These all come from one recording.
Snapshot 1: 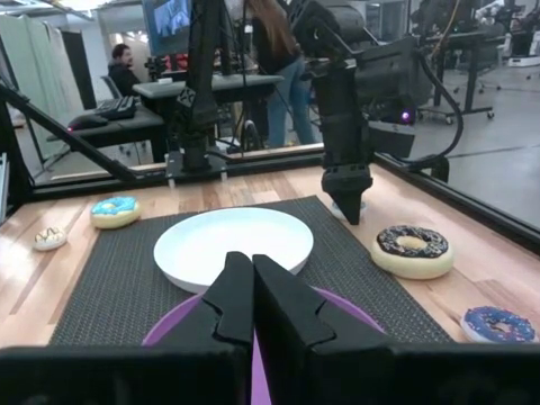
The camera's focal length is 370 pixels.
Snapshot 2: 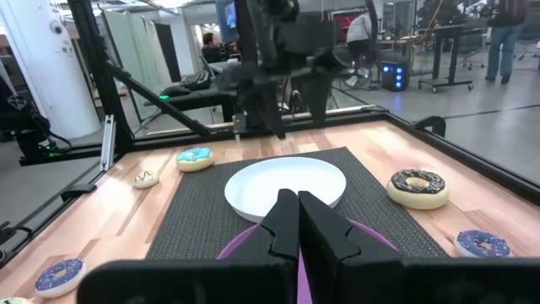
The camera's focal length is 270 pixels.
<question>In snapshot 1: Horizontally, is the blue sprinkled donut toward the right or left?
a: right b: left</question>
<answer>a</answer>
